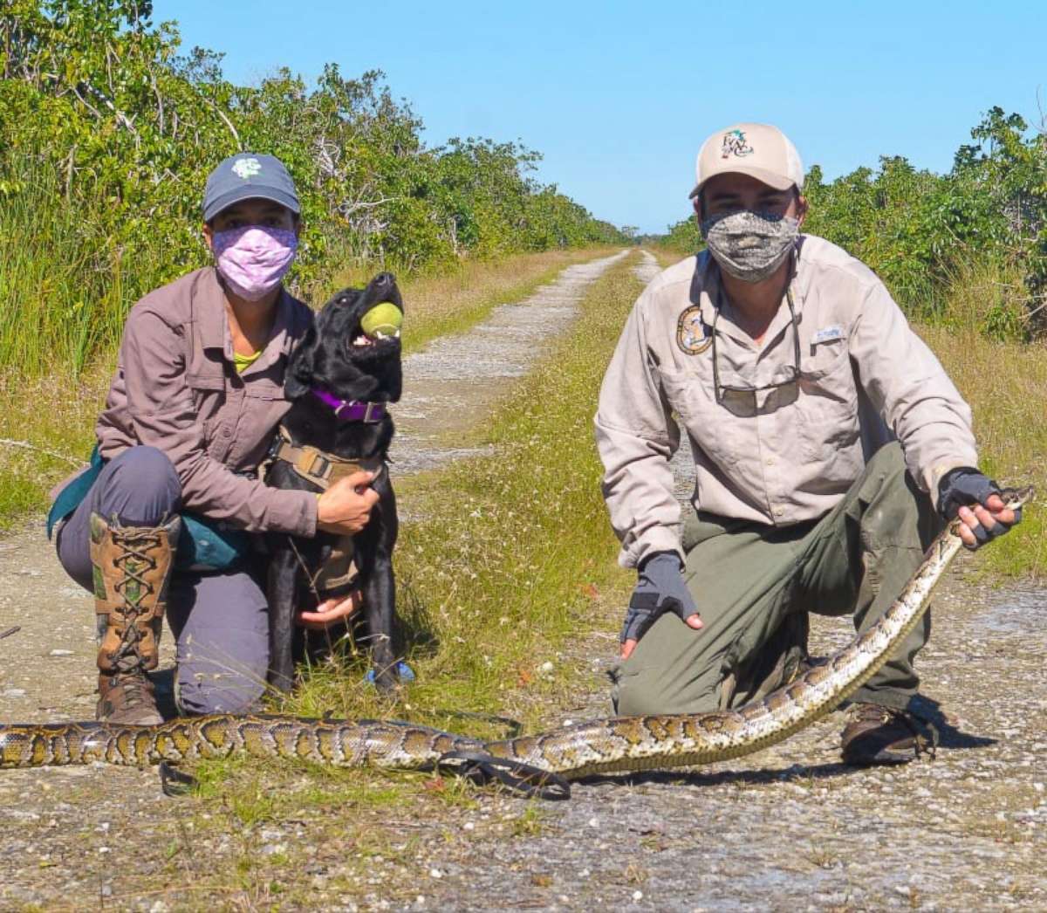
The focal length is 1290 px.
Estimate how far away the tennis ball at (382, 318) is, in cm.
405.1
